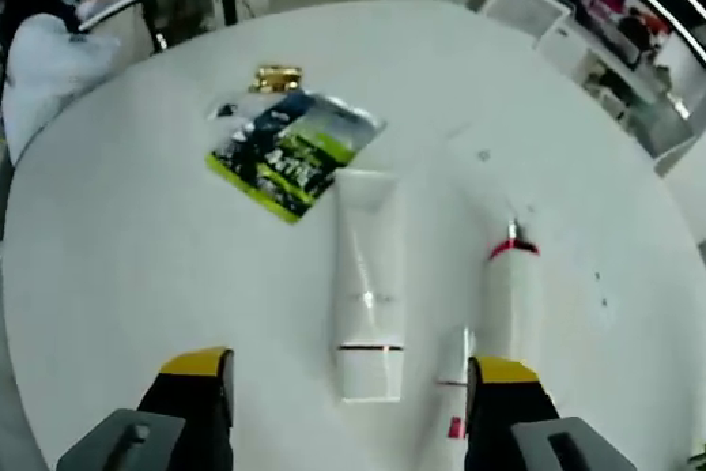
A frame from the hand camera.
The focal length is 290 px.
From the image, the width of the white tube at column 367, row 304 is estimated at 45 mm.
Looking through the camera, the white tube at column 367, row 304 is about 179 mm away.
